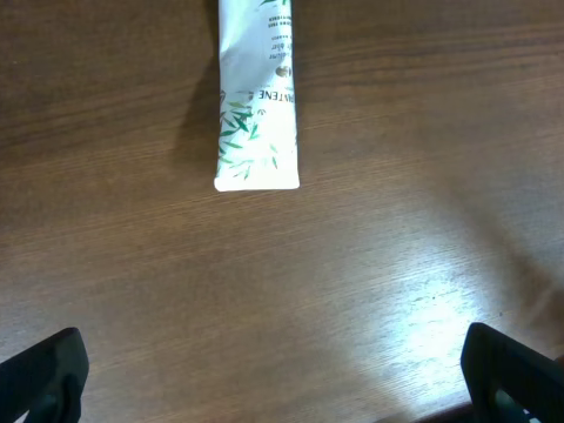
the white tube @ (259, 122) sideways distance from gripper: Left 1.2 cm
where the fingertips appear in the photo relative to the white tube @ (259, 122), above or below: Below
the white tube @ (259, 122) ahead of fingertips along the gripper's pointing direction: 19.3 cm
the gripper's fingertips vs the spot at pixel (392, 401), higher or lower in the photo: Higher
